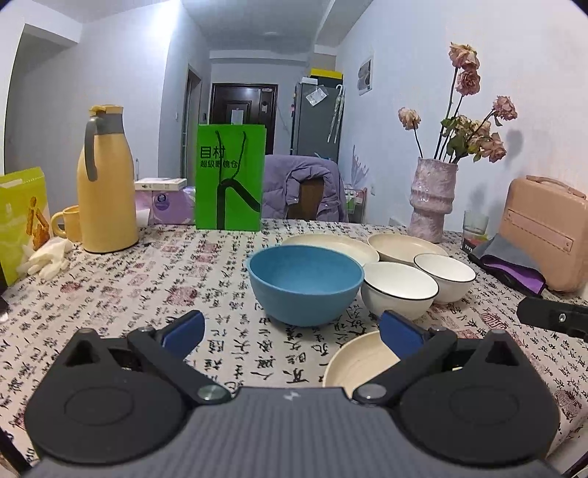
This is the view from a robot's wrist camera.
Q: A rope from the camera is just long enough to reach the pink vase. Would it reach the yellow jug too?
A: yes
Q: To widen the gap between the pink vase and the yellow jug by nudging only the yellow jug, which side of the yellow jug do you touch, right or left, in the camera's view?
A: right
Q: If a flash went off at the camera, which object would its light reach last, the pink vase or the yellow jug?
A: the pink vase
